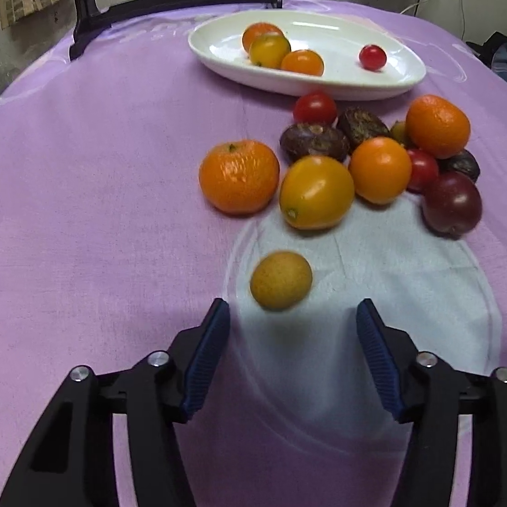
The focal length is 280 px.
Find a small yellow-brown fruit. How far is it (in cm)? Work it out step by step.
Position in the image: (281, 280)
Edge pixels: (253, 298), (308, 262)
Size in the image = √((308 − 253)² + (298 − 262)²) = 66 px
Actual size ≈ 2.8 cm
Distance from the camera = focal length × actual size ÷ size in the image = 280 × 2.8 ÷ 66 = 11.9 cm
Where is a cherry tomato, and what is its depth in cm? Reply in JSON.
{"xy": [372, 57], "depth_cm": 24.7}
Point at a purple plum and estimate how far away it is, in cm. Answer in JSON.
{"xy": [452, 205], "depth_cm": 13.9}
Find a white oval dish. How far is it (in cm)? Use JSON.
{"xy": [388, 87], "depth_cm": 18.7}
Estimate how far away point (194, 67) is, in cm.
23.7
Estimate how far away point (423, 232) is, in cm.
16.0
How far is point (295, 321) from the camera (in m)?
0.124
